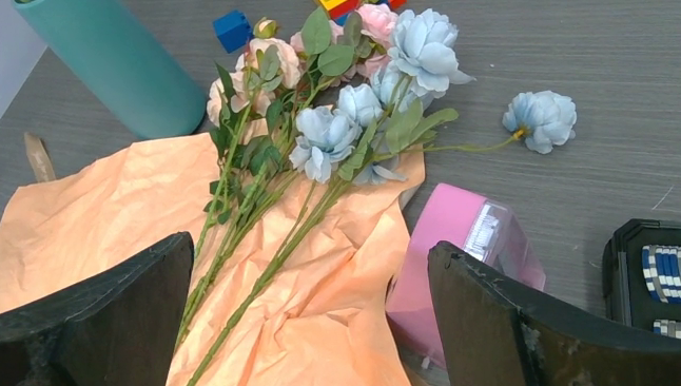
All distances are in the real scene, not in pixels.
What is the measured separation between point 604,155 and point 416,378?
25.3cm

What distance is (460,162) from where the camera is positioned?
44.7 cm

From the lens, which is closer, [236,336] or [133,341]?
[133,341]

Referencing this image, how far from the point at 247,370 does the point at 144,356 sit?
12.51 inches

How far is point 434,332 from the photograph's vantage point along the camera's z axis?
0.956 ft

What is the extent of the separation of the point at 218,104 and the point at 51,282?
282mm

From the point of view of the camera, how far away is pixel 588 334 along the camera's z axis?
0.073m

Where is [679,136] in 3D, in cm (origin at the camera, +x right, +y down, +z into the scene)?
(28.9, -4.8, 40.2)

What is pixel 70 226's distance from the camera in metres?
0.533

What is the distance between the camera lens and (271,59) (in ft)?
1.641

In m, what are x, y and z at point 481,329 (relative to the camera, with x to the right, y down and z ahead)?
(0.031, 0.030, 0.102)

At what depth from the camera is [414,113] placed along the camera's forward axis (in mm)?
400

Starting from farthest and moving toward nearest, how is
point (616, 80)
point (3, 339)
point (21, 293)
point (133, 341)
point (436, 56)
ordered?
point (21, 293)
point (616, 80)
point (436, 56)
point (133, 341)
point (3, 339)

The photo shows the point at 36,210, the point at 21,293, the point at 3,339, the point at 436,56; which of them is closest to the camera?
the point at 3,339

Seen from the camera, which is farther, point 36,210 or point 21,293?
point 36,210

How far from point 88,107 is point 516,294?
0.687 metres

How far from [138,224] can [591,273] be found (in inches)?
17.75

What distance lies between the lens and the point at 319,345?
1.247 ft

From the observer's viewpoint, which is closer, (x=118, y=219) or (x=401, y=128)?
(x=401, y=128)

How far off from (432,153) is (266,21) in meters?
0.247

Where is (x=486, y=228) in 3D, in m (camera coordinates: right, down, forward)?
(0.066, 0.016, 0.210)

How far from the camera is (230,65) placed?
1.952ft

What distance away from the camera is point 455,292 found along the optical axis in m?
0.120
